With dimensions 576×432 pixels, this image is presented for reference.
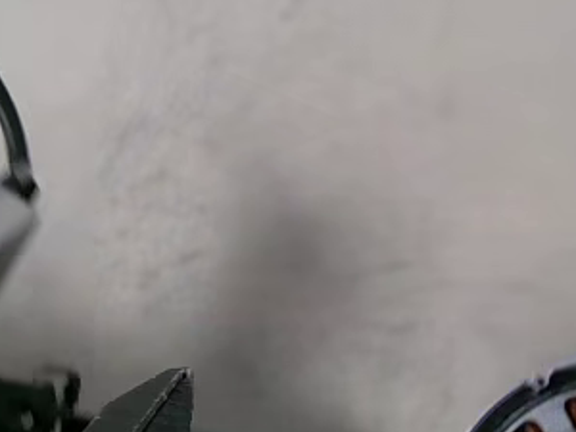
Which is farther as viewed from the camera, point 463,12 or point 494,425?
point 463,12

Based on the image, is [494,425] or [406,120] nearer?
[494,425]

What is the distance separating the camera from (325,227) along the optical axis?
0.23 meters

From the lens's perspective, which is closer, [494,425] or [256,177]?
[494,425]

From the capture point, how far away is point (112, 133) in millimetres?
270

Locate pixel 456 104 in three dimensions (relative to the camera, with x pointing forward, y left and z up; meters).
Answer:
(0.233, -0.051, 0.034)

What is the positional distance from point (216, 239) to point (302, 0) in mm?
87

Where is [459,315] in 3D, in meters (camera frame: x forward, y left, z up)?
(0.206, -0.048, -0.028)

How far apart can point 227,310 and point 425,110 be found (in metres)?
0.09

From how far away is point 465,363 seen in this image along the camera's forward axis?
0.20m

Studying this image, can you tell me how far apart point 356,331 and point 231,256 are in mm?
48

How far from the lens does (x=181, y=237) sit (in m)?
0.25

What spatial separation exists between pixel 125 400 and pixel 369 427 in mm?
119

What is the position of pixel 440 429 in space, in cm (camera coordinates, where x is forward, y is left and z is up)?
(19.2, -4.0, -5.6)

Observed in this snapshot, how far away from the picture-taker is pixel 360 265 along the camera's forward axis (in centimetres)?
22.2

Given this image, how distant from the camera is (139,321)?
0.785 ft

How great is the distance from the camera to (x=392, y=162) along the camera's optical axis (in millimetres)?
233

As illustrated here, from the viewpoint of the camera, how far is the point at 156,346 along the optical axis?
0.23 m

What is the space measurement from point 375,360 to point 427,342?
1.5 centimetres

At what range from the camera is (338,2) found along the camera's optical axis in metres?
0.26
